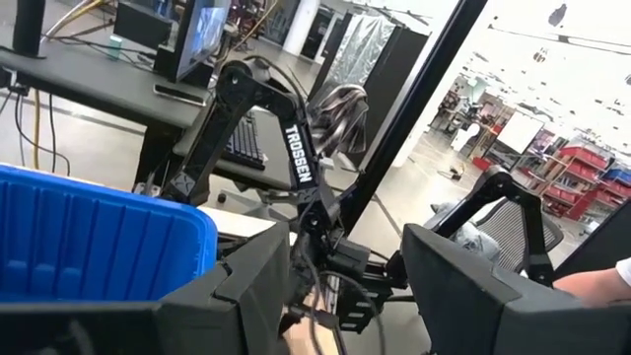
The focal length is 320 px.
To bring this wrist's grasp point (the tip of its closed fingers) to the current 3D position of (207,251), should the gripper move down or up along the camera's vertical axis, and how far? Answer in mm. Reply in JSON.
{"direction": "down", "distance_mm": 73}

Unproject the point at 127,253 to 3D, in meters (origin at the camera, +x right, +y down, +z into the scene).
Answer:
(-0.261, 0.100, 0.435)

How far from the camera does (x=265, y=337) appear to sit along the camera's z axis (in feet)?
0.25

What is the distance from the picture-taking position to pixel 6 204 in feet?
1.21

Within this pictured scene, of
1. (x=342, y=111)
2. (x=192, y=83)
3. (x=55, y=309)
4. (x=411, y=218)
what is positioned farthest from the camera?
(x=411, y=218)

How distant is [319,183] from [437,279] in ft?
1.49

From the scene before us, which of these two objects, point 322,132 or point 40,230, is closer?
point 40,230

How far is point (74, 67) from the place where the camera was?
811mm

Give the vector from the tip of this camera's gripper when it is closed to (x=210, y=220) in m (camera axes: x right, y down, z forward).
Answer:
(-0.160, 0.036, 0.335)

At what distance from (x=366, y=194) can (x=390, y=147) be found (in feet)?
0.37

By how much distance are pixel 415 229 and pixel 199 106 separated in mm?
976

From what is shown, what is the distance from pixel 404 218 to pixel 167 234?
3.08 m

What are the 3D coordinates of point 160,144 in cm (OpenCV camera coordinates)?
(-42.7, -9.8, 85.8)

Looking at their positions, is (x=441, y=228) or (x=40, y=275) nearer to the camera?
(x=40, y=275)

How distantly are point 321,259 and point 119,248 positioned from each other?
304 millimetres

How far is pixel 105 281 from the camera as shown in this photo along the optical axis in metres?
0.44

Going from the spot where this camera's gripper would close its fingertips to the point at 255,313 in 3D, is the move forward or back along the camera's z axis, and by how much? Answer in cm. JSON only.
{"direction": "back", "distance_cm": 4.3}

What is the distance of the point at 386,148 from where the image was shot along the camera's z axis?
61.3cm

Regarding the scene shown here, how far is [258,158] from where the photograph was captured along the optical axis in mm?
961

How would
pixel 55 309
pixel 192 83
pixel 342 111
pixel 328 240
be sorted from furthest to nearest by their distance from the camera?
pixel 342 111, pixel 192 83, pixel 328 240, pixel 55 309

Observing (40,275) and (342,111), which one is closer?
(40,275)

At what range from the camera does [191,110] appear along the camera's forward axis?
3.006 feet

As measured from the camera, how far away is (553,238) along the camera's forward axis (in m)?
1.72

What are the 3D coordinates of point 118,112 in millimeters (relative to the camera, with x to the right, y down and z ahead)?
(-503, -171, 798)

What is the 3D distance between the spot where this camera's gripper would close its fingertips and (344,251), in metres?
0.45

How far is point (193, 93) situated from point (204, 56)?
129mm

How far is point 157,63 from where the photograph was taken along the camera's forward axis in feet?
3.31
